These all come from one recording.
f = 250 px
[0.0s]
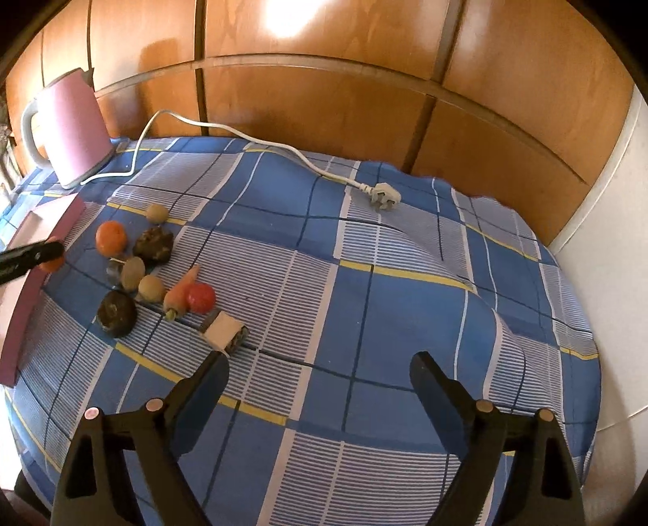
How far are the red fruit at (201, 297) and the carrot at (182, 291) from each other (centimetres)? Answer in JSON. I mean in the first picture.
{"answer_cm": 2.1}
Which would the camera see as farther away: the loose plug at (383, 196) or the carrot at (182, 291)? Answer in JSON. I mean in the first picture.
{"answer": "loose plug"}
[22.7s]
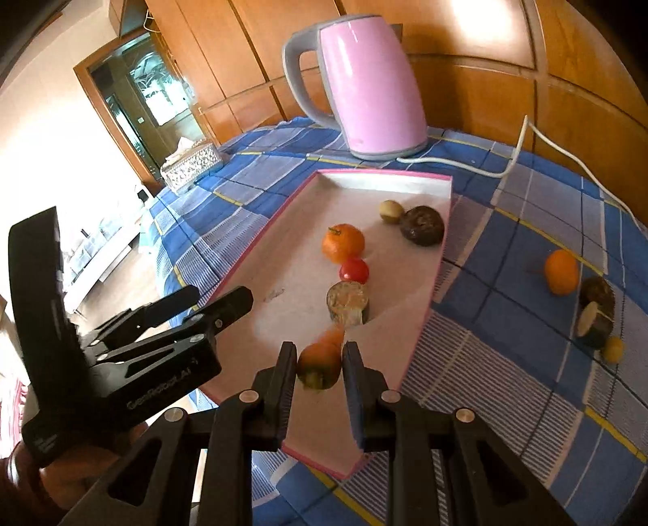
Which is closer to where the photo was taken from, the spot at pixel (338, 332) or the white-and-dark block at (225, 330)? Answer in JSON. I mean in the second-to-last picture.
{"answer": "white-and-dark block at (225, 330)"}
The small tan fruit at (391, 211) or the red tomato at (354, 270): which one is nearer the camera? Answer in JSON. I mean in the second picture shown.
{"answer": "red tomato"}
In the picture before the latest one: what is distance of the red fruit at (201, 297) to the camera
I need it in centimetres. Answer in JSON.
{"answer_cm": 18.7}
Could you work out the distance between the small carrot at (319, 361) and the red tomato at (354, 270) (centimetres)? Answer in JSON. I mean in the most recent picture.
{"answer_cm": 11.2}
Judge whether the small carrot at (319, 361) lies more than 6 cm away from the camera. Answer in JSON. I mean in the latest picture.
{"answer": true}
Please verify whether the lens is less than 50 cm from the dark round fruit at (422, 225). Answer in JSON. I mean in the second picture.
{"answer": true}
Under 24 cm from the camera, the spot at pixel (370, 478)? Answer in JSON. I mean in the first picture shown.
{"answer": true}
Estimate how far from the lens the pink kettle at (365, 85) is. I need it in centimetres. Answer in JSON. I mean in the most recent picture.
{"answer_cm": 26.4}
